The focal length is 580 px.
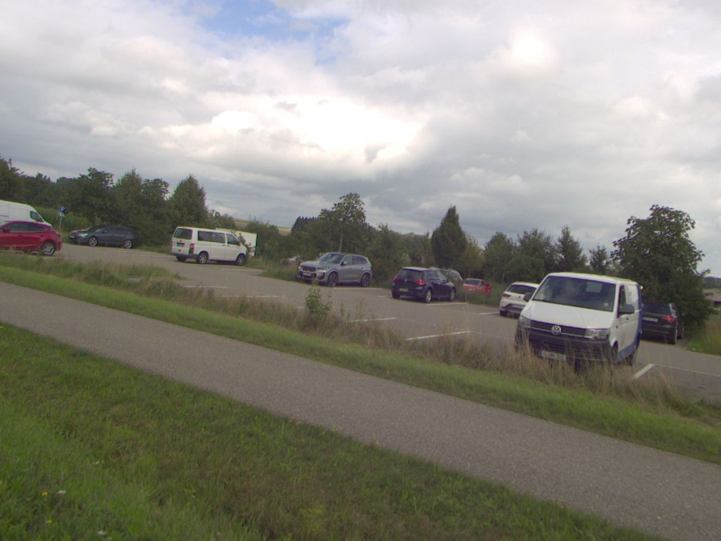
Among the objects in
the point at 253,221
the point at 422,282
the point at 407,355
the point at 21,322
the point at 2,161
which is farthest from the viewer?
the point at 253,221

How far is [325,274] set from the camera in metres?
27.7

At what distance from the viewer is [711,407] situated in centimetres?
905

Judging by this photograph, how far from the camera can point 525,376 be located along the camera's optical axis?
10.3 m

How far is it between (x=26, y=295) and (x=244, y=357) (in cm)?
678

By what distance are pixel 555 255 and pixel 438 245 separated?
1619 cm

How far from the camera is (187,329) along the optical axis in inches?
430

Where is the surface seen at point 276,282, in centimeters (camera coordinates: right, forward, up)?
(-373, 2664, -55)

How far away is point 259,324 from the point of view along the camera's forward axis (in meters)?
13.1

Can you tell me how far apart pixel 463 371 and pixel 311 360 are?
2.55m

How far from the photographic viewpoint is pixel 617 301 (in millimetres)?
10964

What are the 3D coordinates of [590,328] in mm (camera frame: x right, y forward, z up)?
(4213, 10373, -1024)

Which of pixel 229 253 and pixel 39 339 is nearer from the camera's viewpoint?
pixel 39 339

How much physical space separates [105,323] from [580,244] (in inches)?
1869

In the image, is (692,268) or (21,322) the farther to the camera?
(692,268)

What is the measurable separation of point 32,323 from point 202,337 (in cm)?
269

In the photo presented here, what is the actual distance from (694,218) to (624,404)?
20.2 m

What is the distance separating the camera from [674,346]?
19164 mm

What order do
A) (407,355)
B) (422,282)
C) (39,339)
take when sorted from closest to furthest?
(39,339) → (407,355) → (422,282)

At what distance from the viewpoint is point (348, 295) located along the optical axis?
24.5 meters

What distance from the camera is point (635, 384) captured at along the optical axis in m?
9.51

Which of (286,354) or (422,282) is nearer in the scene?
(286,354)

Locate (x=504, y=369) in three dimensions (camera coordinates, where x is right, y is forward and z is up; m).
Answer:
(2.71, 10.76, -1.79)
